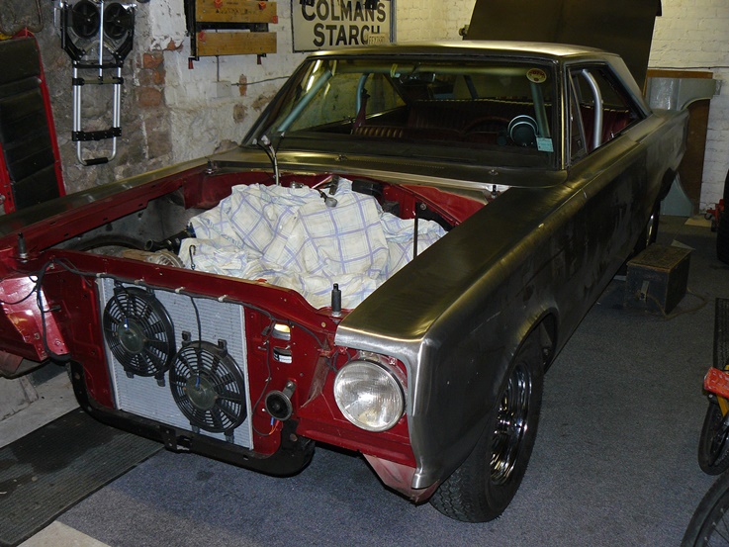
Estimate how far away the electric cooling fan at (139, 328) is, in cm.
226.1
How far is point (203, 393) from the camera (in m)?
2.153
